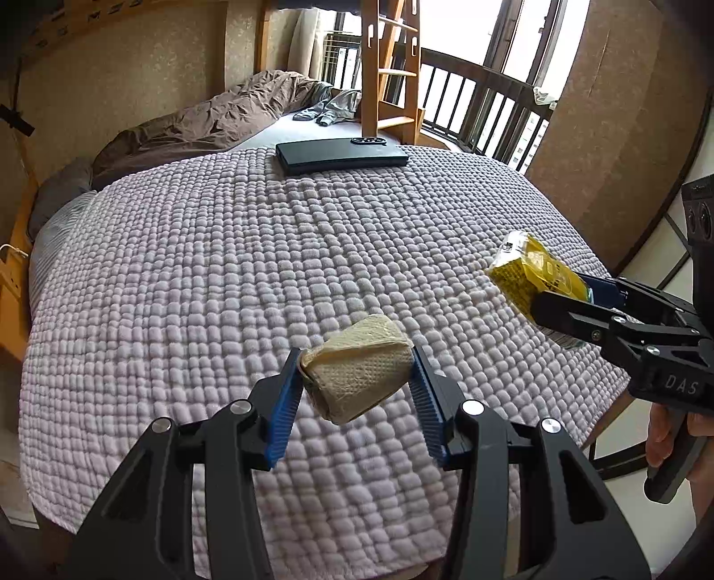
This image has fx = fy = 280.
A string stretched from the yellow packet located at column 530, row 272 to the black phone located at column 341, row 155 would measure 25.4 centimeters.
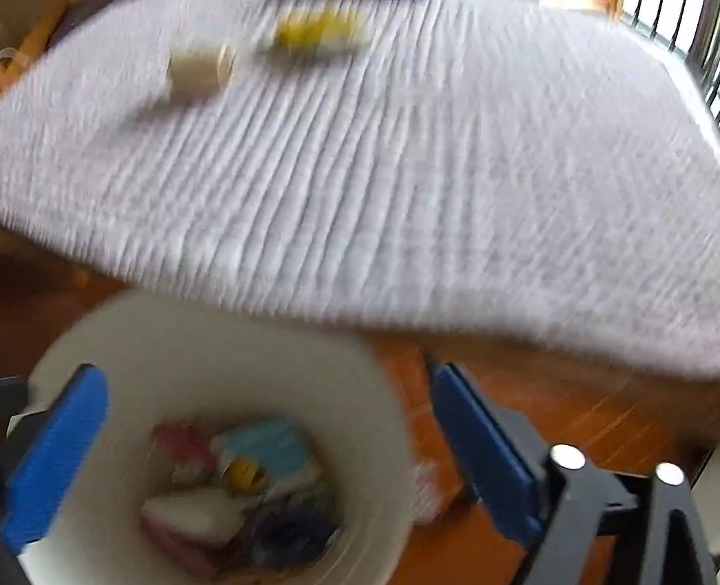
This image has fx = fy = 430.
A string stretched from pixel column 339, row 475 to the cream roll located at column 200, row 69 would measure 38.1 centimeters.
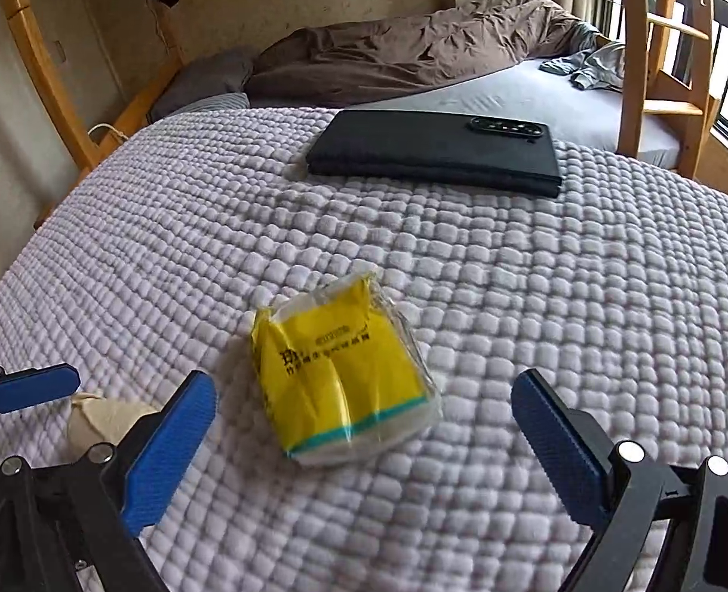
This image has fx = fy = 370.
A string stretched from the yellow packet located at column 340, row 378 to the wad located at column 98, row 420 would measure 10.0 centimeters.
